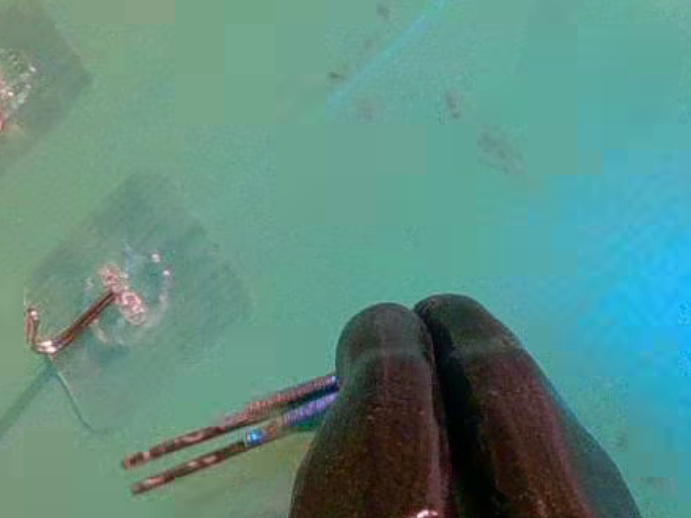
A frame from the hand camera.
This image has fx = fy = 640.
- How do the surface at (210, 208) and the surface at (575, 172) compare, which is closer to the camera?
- Depth-wise, of the surface at (210, 208) and the surface at (575, 172), the nearer is the surface at (575, 172).
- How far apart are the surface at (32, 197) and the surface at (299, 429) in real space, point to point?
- The distance from the surface at (32, 197) to the surface at (299, 429) is 11.1 centimeters.
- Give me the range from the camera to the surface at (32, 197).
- The surface at (32, 197) is at a depth of 18.8 centimeters.
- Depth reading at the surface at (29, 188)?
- The camera is separated from the surface at (29, 188) by 19.0 centimeters.
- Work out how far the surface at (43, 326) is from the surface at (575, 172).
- The real-world distance between the surface at (43, 326) and the surface at (575, 172) is approximately 13.9 centimeters.
